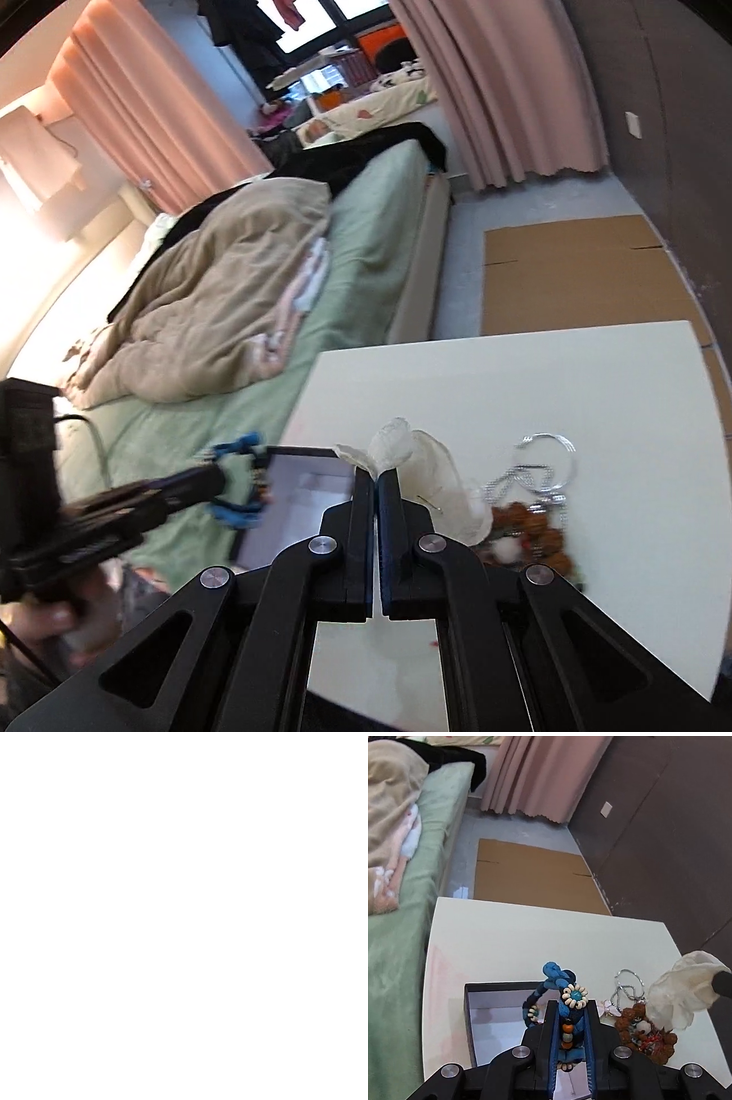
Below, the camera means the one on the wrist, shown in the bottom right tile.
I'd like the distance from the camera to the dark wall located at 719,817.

~61.6 cm

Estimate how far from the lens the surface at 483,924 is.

~30.3 cm

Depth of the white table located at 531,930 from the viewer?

~32.4 cm

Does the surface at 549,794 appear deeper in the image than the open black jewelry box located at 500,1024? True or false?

true

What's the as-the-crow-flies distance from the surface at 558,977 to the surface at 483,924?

~20.1 cm

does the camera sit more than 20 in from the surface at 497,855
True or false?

true

